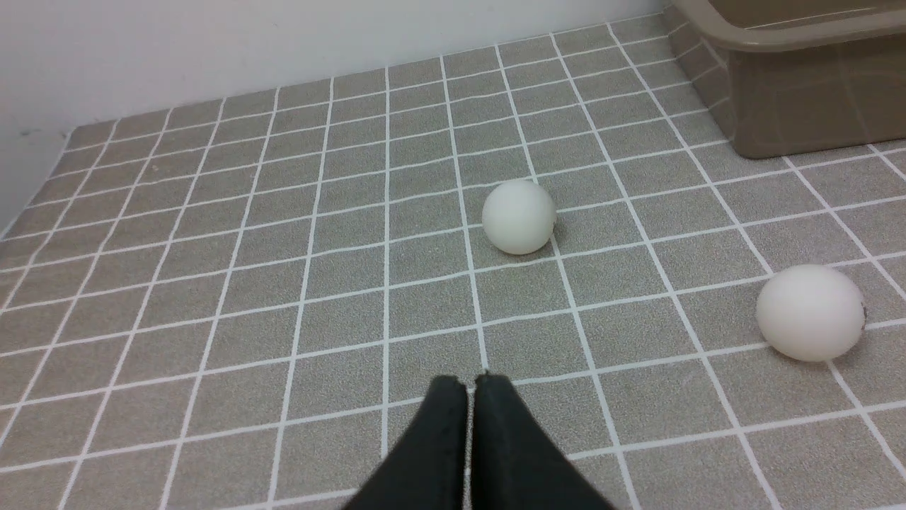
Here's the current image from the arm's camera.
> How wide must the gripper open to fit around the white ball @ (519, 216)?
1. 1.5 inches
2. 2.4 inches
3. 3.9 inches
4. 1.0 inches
1
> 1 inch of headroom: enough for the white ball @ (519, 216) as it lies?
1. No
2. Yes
1
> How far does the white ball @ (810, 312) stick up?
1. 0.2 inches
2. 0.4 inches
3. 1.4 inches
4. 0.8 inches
3
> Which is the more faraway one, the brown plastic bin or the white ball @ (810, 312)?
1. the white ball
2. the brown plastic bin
2
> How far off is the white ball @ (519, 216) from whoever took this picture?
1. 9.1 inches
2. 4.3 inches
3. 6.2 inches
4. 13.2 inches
4
